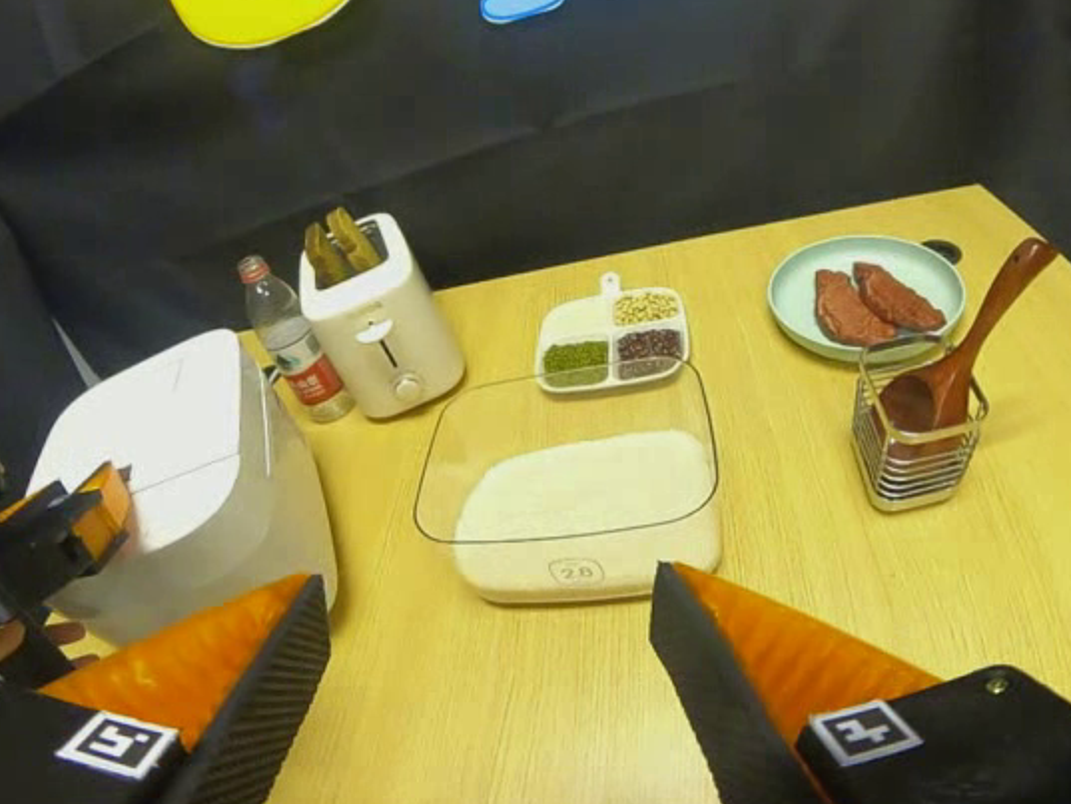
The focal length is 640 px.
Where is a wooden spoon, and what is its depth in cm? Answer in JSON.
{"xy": [926, 396], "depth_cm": 35.1}
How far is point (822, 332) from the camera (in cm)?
56.5
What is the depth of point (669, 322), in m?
0.655
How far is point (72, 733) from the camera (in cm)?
5.9
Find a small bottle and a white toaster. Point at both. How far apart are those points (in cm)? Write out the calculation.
Small bottle: at (280, 320), depth ≈ 63.1 cm
White toaster: at (385, 340), depth ≈ 61.7 cm
Difference across the image ≈ 11.5 cm
Depth difference = 63.1 - 61.7 = 1.4 cm
Straight-line distance = sqrt(difference across the image^2 + depth difference^2) = sqrt(11.5^2 + 1.4^2) = 11.6 cm
